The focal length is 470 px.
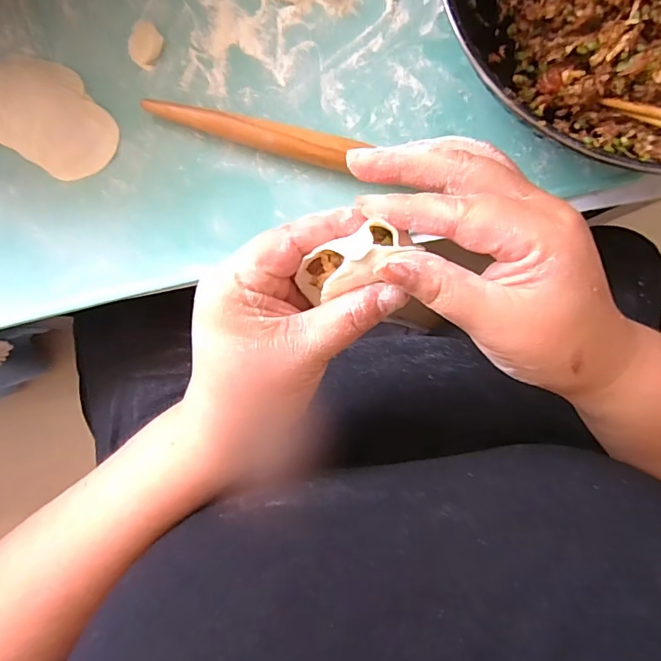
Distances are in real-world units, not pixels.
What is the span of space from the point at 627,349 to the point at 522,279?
0.06 meters

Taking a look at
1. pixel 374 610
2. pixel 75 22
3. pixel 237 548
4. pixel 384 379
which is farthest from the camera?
pixel 75 22

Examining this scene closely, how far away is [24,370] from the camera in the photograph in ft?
2.83

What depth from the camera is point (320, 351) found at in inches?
7.74

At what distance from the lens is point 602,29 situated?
350 millimetres

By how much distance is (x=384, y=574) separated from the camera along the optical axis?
0.550 ft

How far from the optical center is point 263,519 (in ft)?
0.63

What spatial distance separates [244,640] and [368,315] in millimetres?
123

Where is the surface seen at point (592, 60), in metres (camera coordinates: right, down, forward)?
(0.213, -0.219, 0.362)

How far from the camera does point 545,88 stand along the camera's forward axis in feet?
1.25

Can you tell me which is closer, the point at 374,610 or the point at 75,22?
the point at 374,610

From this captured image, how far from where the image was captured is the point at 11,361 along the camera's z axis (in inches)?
31.82

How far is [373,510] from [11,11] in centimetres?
48.5

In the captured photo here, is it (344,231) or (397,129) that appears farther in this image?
(397,129)

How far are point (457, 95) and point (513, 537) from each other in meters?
0.36

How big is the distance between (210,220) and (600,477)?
32.5 cm

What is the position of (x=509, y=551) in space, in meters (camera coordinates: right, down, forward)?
(0.065, 0.079, 0.170)

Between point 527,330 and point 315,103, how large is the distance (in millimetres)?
302

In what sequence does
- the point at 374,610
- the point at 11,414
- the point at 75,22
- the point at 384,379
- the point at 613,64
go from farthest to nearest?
the point at 11,414
the point at 75,22
the point at 613,64
the point at 384,379
the point at 374,610

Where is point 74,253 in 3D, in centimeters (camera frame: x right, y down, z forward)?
(-21.1, -6.5, 39.0)

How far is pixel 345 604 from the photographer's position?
162 mm

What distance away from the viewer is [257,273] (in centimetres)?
18.9
